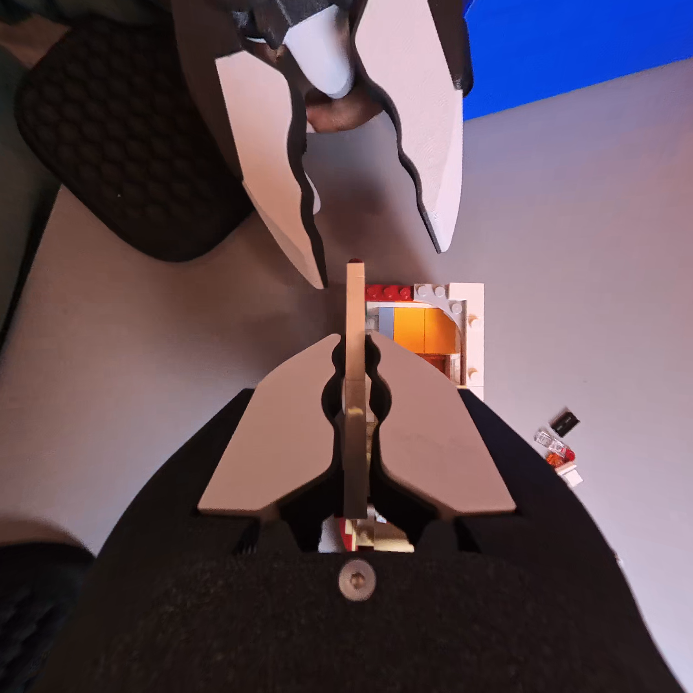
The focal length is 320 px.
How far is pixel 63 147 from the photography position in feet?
0.74

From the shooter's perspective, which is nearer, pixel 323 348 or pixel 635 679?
pixel 635 679

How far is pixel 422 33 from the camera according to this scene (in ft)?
0.37

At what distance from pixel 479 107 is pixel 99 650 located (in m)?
0.30

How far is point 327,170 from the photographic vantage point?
0.23 m

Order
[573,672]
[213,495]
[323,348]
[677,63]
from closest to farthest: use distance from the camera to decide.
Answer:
[573,672]
[213,495]
[323,348]
[677,63]

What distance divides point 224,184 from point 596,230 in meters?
0.25

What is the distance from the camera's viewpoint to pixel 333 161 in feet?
0.76

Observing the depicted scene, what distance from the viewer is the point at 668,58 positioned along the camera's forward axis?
0.21m

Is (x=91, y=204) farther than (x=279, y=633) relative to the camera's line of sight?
Yes

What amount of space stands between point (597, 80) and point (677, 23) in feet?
0.13

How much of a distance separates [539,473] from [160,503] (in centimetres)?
8.1

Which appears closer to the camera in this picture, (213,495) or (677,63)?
(213,495)

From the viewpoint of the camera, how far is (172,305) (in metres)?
0.23

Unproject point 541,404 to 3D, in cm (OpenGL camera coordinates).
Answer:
(12.9, -3.9, -20.2)

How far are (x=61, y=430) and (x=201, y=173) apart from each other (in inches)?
7.83

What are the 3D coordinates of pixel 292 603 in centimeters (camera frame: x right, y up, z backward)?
(-0.8, -3.8, -4.6)

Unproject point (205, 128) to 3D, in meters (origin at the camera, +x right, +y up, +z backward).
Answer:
(-0.094, 0.145, -0.222)

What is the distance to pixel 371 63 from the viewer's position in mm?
117

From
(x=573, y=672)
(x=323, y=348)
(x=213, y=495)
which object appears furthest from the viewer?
(x=323, y=348)

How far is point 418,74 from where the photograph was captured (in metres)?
0.12

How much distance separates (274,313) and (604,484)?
0.24m

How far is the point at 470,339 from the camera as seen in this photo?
14.8cm
